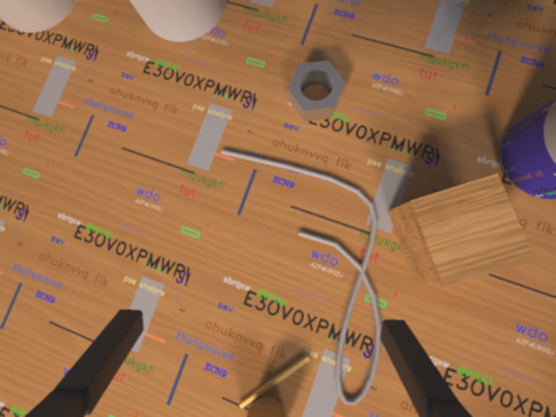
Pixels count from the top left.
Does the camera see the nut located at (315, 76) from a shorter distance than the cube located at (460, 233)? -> No
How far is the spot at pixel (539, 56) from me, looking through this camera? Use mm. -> 245 millimeters from the camera.
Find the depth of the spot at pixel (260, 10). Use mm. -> Its depth is about 272 millimeters.
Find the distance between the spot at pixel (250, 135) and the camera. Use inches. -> The depth is 10.2 inches.
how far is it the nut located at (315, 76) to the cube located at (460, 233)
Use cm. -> Roughly 15.7 centimeters.
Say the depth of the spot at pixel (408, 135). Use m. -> Approximately 0.246 meters.
